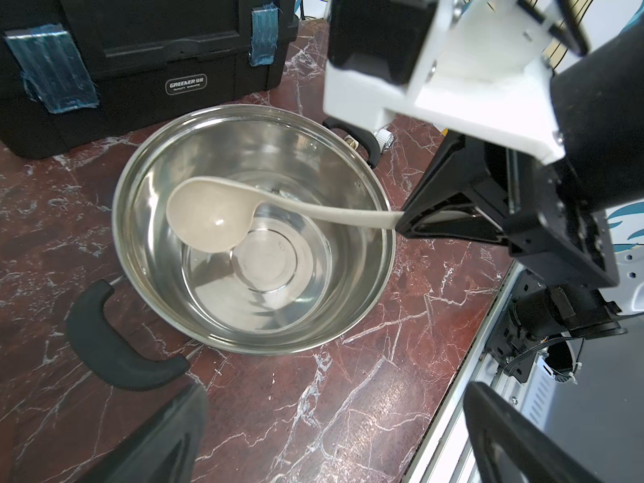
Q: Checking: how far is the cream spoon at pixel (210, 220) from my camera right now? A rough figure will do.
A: 12 inches
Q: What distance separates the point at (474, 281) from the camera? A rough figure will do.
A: 18 inches
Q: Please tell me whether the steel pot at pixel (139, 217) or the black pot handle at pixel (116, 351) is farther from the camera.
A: The steel pot
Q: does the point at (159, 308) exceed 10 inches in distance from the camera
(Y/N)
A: N
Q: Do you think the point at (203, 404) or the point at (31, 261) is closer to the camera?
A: The point at (203, 404)
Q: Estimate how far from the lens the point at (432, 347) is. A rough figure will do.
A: 15 inches
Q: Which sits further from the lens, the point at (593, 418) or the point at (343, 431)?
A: The point at (593, 418)
